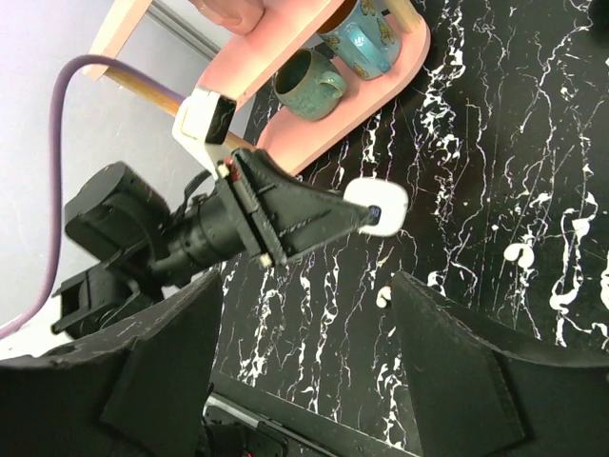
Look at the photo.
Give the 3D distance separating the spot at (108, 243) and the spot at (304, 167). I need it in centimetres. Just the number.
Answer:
42.0
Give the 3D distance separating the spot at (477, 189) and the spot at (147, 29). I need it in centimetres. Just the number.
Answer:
74.7
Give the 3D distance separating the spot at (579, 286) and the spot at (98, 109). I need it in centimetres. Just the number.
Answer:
81.3
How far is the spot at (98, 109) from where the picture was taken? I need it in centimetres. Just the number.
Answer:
71.8
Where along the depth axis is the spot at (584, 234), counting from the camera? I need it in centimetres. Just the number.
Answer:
35.6
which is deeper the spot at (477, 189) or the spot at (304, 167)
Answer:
spot at (304, 167)
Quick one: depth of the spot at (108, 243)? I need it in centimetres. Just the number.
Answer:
29.8
